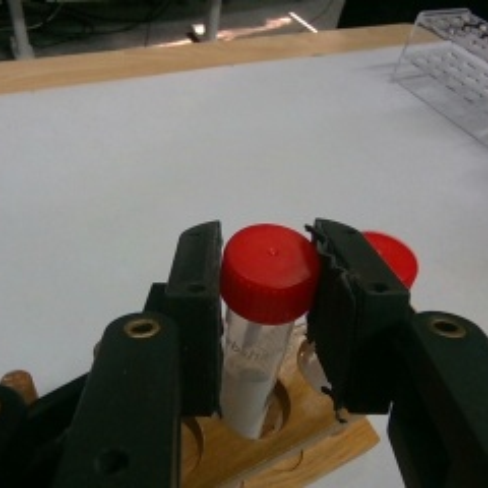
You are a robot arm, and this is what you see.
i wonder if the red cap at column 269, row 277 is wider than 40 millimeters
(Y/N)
N
